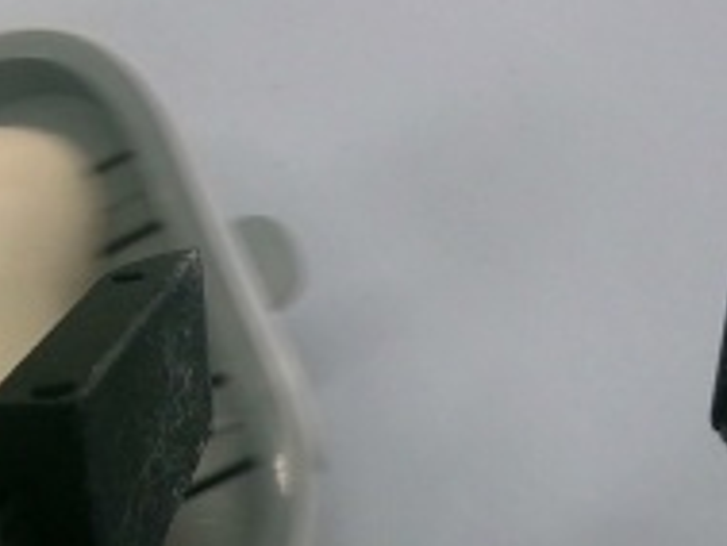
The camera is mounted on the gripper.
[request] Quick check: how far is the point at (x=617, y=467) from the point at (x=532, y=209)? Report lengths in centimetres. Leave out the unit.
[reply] 6.7
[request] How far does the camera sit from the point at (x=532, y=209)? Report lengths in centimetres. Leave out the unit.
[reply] 21.0
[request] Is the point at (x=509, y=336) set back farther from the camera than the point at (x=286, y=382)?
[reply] Yes.
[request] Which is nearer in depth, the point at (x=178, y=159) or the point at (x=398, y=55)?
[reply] point at (x=178, y=159)
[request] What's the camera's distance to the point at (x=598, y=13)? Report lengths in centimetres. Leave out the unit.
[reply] 23.2
